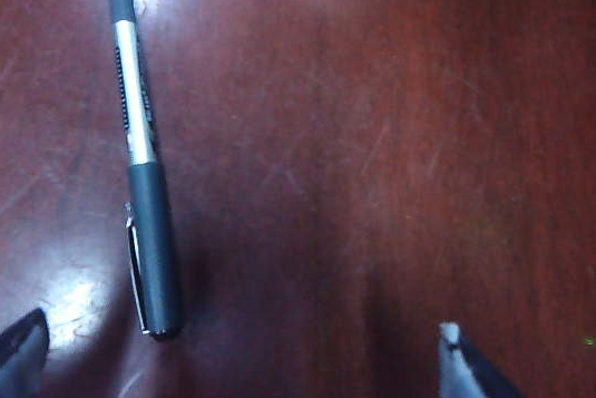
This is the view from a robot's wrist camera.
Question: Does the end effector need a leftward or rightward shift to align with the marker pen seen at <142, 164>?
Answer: left

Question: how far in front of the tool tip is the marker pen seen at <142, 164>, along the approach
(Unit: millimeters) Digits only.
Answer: 87

